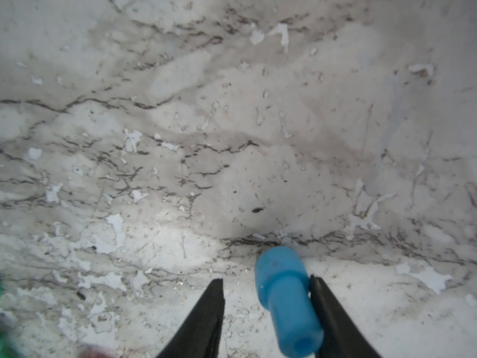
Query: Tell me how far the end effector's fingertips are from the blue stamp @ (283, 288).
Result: 0.017 meters
